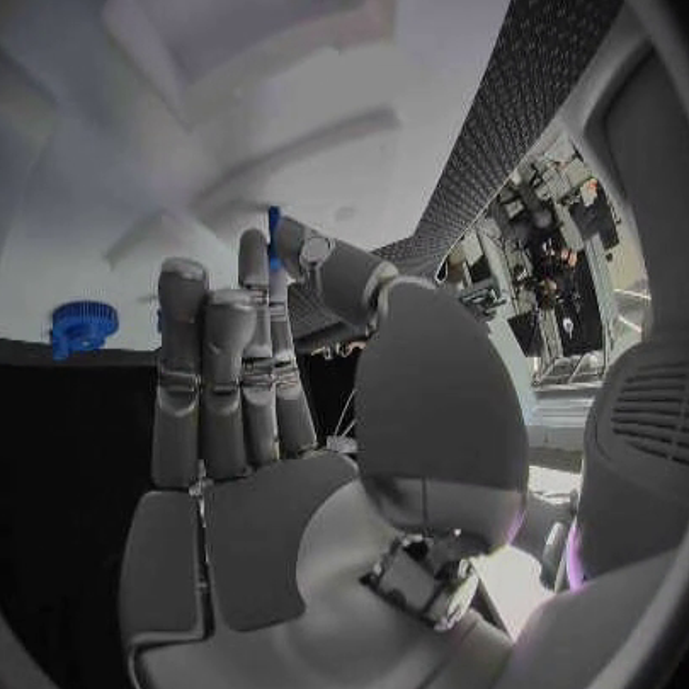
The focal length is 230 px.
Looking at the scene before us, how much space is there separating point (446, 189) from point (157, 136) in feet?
0.707

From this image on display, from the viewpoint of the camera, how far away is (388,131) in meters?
0.096

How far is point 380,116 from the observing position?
0.282ft

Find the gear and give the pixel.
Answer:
[84, 325]

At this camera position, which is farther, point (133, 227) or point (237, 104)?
point (133, 227)

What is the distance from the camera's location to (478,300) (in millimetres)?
1284

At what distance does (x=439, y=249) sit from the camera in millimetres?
345

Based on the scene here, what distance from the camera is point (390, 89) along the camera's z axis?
0.073 meters

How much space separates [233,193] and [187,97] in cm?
4.9

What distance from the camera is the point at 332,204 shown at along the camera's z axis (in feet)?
0.443

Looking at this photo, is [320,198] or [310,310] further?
[310,310]

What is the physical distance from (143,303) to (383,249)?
257mm

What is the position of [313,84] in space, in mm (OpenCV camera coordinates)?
(-9, -78, 62)

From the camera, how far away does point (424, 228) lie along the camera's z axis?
0.815ft

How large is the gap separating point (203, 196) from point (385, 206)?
0.132 m

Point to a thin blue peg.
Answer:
[273, 227]

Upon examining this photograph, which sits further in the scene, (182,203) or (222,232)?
(222,232)

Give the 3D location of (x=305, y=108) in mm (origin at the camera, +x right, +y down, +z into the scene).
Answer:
(-14, -76, 71)

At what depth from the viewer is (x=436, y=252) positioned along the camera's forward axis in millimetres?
353
